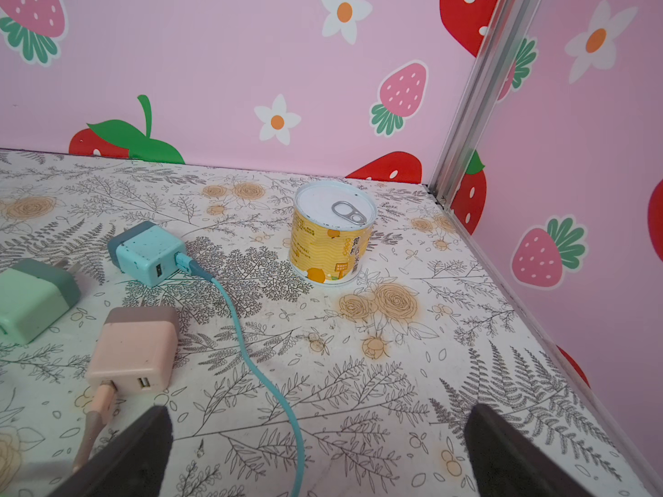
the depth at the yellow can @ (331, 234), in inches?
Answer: 9.7 inches
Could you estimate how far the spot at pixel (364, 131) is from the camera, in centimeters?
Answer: 46.0 centimeters
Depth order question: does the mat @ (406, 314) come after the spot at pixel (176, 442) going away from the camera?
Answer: yes
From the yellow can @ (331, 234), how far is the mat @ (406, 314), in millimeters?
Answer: 96 millimeters
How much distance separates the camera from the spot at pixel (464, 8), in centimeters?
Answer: 39.0 centimeters
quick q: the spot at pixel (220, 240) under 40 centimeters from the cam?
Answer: yes
